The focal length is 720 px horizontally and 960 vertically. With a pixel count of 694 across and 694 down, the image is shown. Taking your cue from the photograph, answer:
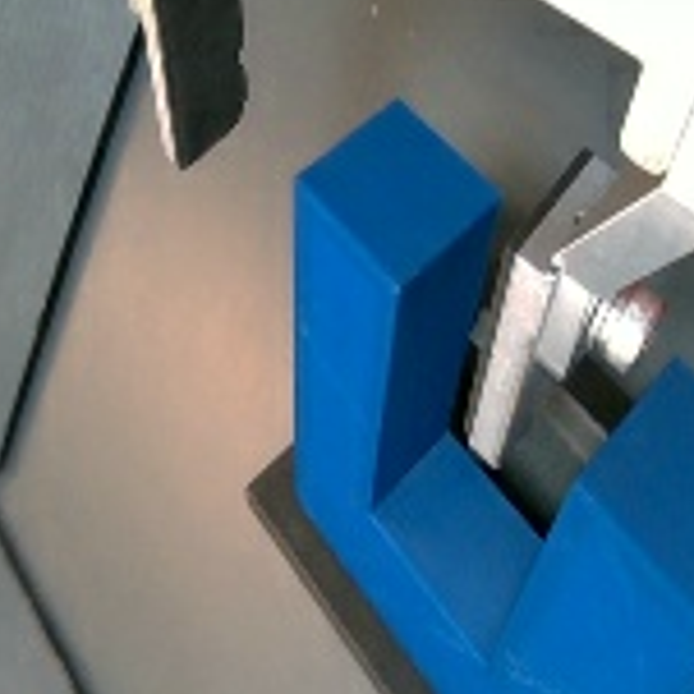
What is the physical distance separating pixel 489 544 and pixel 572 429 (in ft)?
0.11

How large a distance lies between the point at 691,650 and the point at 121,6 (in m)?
0.27

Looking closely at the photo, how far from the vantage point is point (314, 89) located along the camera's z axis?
258mm

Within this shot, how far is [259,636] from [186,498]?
2.11 inches

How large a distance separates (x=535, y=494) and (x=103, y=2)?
223 mm

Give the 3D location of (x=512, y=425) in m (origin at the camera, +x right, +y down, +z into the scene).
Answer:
(0.030, 0.011, 0.134)

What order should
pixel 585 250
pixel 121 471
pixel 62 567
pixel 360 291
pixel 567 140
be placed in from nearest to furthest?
pixel 585 250, pixel 360 291, pixel 567 140, pixel 121 471, pixel 62 567

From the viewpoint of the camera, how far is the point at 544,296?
11.4 centimetres

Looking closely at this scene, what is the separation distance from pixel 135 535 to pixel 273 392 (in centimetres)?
9.1

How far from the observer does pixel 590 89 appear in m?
0.21

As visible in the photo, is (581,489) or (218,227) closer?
(581,489)

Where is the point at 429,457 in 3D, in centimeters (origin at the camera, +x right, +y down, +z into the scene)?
(2.2, 2.2, 19.3)

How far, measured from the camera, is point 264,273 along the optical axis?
270 millimetres

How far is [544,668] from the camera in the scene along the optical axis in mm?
146

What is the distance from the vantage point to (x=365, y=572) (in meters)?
0.20

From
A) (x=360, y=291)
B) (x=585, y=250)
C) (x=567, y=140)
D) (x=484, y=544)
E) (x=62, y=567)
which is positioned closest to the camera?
(x=585, y=250)

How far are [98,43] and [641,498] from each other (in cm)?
26.1

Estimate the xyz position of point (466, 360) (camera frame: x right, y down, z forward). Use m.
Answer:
(0.036, 0.003, 0.219)

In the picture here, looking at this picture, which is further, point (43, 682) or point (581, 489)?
point (43, 682)

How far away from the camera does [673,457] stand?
0.392 feet

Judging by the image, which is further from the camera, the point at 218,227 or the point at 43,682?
the point at 43,682

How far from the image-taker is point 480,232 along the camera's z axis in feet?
0.48

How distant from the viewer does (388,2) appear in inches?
9.54
